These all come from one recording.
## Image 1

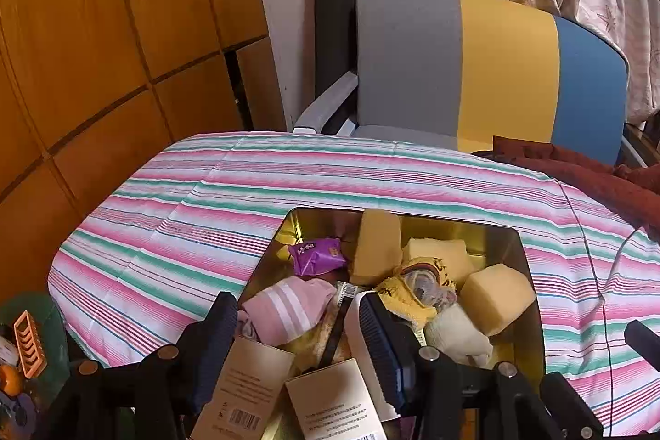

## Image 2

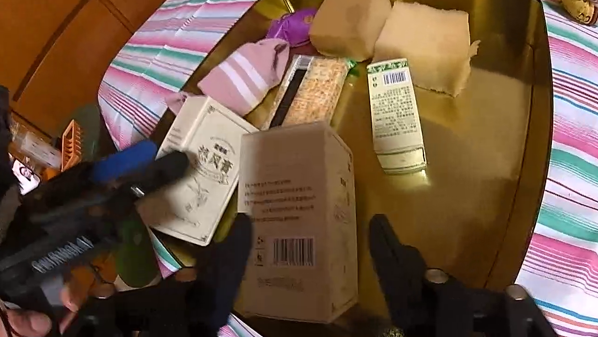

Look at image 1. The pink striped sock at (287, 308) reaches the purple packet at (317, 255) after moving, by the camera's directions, 3.0 centimetres right, 4.2 centimetres up and 5.4 centimetres forward.
